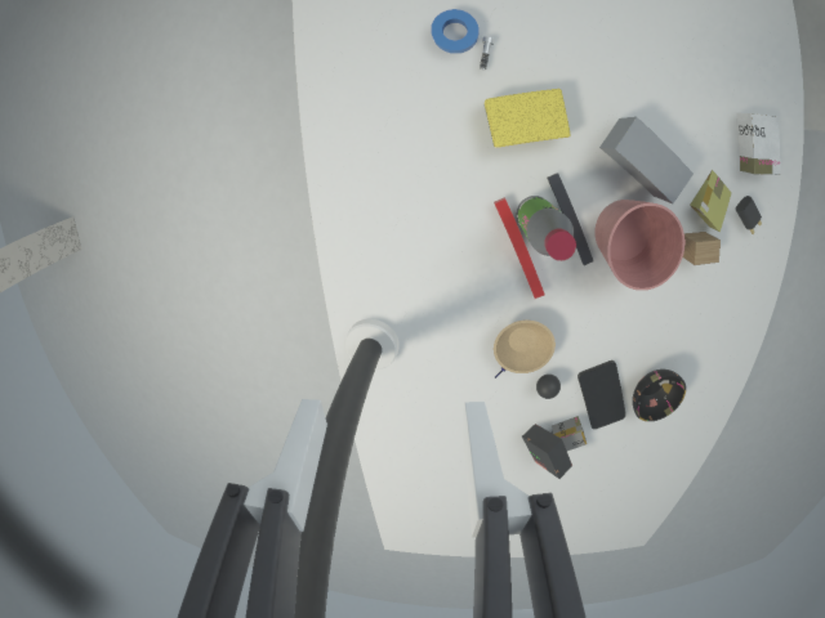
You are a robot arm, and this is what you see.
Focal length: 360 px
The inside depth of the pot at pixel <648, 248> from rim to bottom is 3.2 inches.
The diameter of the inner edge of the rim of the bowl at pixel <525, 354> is 3.5 inches.
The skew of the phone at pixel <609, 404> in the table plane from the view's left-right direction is 62 deg.
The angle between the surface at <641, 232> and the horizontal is 0 deg.
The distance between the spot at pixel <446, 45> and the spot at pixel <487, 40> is 2.1 inches.
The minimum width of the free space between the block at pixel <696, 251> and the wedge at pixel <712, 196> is 0.4 inches.
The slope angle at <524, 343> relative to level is 0 deg.
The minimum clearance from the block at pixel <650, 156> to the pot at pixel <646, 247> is 0.6 inches.
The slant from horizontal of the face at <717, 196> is 23 deg.
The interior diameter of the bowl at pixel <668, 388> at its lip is 3.9 inches.
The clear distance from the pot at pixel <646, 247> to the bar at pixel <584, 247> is 0.5 inches.
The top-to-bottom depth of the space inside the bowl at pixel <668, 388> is 1.8 inches.
